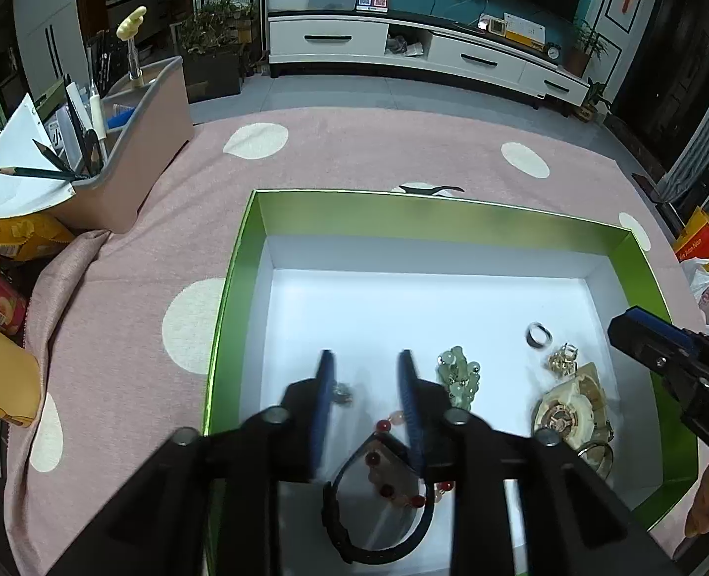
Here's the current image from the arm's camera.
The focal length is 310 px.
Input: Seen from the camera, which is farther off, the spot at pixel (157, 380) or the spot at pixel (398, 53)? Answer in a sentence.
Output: The spot at pixel (398, 53) is more distant.
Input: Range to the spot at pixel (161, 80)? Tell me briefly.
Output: 0.194 m.
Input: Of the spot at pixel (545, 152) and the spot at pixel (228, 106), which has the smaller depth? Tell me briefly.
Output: The spot at pixel (545, 152), I think.
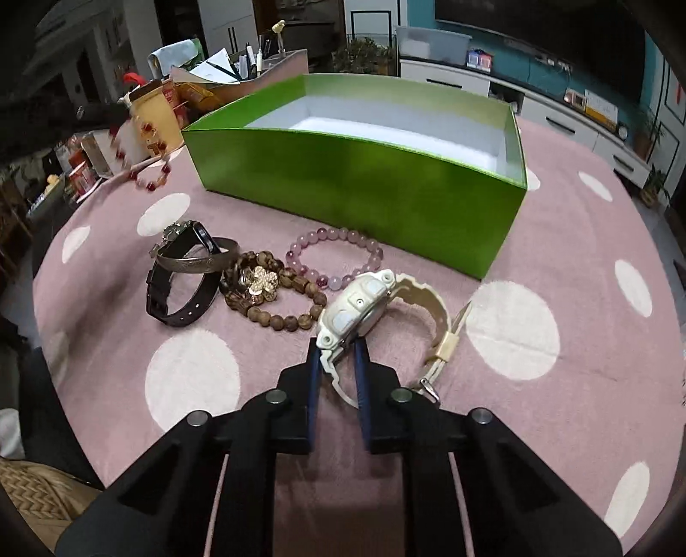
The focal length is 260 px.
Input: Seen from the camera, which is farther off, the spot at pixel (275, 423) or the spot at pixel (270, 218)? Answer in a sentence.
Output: The spot at pixel (270, 218) is more distant.
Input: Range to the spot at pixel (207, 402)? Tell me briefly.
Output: 0.120 m.
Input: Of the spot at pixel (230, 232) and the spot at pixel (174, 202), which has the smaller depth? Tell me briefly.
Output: The spot at pixel (230, 232), I think.
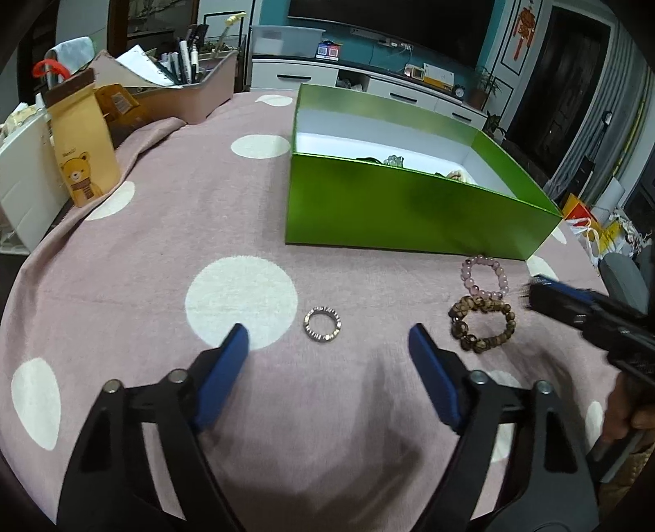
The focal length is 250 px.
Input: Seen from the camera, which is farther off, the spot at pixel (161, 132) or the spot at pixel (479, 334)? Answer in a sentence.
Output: The spot at pixel (161, 132) is more distant.
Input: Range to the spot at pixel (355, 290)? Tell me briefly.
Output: 0.168 m.
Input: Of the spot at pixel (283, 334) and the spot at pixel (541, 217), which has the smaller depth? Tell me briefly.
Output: The spot at pixel (283, 334), I think.
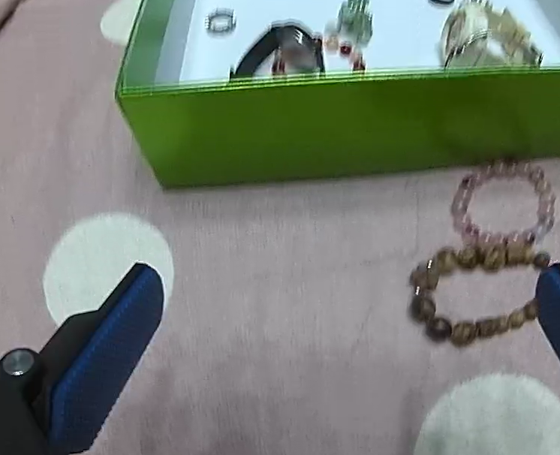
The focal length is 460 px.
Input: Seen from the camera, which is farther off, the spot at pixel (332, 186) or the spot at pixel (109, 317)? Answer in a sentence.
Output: The spot at pixel (332, 186) is more distant.
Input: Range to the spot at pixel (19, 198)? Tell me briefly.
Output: 0.243 m.
